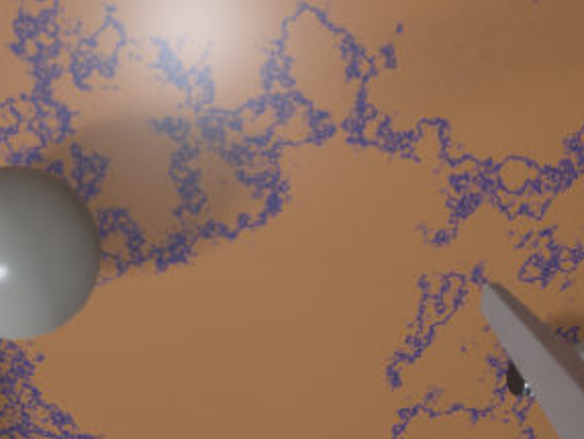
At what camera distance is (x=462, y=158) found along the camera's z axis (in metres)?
0.170

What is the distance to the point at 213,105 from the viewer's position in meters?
0.158

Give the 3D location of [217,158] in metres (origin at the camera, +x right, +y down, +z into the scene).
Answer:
(-0.019, -0.016, 0.163)

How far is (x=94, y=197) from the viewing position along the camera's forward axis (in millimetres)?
163

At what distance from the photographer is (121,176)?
16.2 centimetres

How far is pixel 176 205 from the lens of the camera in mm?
166

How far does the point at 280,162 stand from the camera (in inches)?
6.50

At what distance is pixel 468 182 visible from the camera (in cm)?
17.3

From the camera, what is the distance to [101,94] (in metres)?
0.154

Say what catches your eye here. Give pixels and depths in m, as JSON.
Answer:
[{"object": "ball", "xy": [15, 252], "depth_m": 0.125}]
